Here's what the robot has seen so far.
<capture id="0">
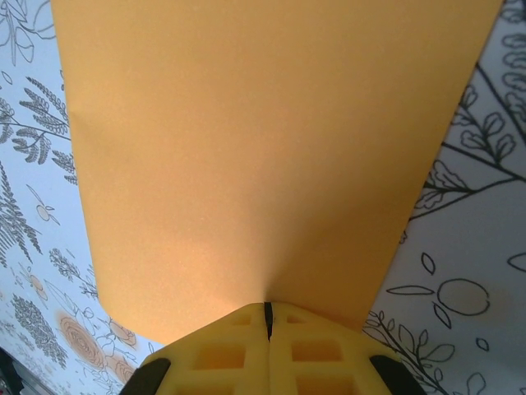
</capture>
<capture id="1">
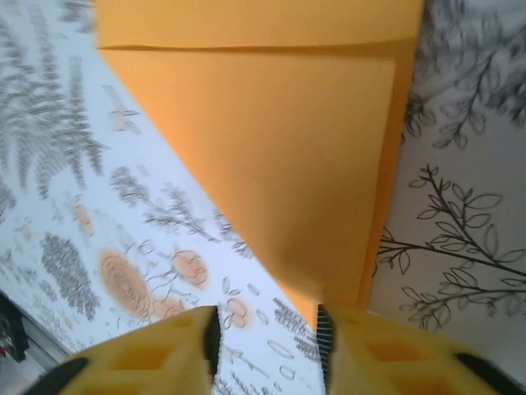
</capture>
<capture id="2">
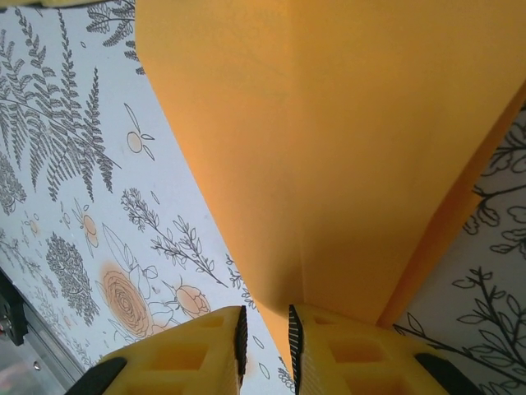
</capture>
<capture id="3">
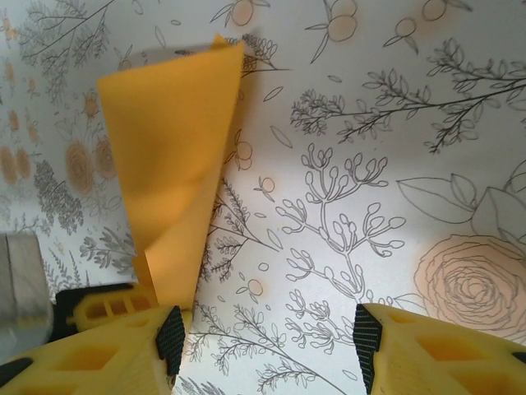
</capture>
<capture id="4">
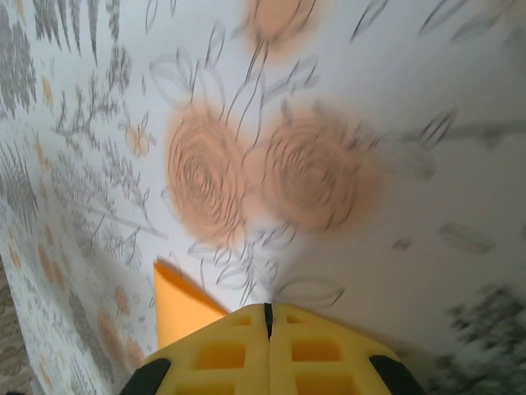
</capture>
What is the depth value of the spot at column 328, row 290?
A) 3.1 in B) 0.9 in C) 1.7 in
A)
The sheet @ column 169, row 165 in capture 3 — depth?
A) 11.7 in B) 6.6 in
B)
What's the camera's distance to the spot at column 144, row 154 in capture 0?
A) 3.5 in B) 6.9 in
A)
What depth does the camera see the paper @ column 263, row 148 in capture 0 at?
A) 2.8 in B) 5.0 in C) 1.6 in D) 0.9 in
A)
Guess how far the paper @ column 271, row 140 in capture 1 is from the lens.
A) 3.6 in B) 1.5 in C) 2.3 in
A)
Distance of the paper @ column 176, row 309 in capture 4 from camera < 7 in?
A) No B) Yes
B)
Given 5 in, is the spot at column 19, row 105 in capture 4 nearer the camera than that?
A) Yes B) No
B)
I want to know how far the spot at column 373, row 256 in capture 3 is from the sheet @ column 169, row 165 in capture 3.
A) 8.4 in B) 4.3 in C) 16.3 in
B)
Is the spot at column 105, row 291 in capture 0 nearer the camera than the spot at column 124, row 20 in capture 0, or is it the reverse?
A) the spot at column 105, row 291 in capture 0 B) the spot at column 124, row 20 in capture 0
B)
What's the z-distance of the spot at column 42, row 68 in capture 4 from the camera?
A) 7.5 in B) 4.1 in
A)
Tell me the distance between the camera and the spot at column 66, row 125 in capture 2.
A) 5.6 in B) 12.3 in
A)
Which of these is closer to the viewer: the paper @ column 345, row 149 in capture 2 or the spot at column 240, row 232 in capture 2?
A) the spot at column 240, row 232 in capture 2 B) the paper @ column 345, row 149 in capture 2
B)
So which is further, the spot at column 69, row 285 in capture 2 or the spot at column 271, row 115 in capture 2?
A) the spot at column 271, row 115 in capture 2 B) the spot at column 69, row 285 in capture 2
B)
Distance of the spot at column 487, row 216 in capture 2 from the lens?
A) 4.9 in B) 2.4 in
B)
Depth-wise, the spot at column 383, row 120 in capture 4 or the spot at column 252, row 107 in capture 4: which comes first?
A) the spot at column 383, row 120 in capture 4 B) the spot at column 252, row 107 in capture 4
A)
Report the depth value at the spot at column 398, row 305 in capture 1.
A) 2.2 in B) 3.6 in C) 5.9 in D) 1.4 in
B)
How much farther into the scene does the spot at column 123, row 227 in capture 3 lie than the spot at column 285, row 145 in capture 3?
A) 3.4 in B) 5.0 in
A)
